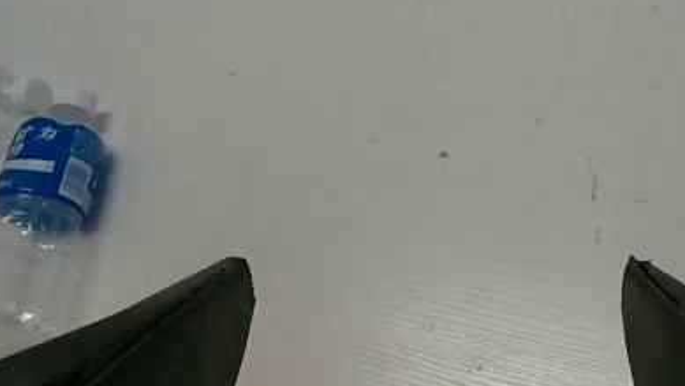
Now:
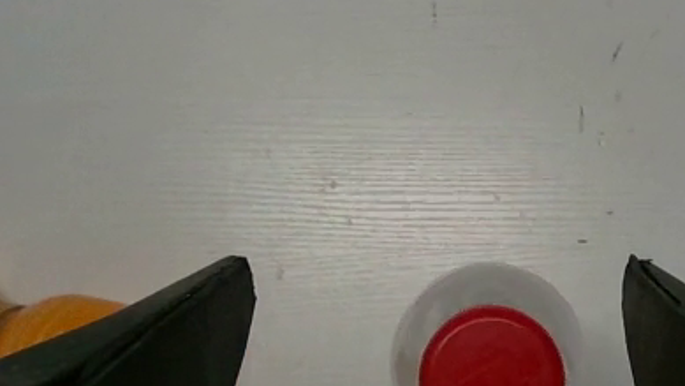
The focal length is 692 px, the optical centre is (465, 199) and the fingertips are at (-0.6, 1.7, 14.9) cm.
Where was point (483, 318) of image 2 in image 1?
out of view
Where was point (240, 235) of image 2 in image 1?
out of view
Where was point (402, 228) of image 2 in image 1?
out of view
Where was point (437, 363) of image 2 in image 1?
out of view
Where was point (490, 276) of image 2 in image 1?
out of view
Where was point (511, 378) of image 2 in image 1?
out of view
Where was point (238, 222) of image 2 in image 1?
[393, 382]
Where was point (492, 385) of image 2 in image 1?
out of view
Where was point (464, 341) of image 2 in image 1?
out of view
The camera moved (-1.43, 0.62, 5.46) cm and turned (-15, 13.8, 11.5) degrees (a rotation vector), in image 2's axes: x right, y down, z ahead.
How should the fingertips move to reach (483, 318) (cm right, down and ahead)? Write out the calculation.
In image 1: out of view, so can't triangulate
Depth by eye ≈ 14.9 cm
Right of the camera = (x - centre x) × depth / focal length = (483 - 465) × 14.9 / 692 = 0.4 cm
Down from the camera = (y - centre y) × depth / focal length = (318 - 199) × 14.9 / 692 = 2.6 cm
Offset = (right, down, depth) - fingertips = (0.4, 2.6, 14.9) - (-0.6, 1.7, 14.9) = (1.0, 0.9, 0.0) cm
Would the fingertips close on that exact spot? yes
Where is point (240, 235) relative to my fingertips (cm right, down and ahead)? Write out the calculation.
In image 1: out of view, so can't triangulate
Depth by eye ≈ 38.1 cm
Right of the camera = (x - centre x) × depth / focal length = (240 - 465) × 38.1 / 692 = -12.4 cm
Down from the camera = (y - centre y) × depth / focal length = (235 - 199) × 38.1 / 692 = 2.0 cm
Offset = (right, down, depth) - fingertips = (-12.4, 2.0, 38.1) - (-0.6, 1.7, 14.9) = (-11.8, 0.3, 23.2) cm
Would the fingertips close on that exact spot? no
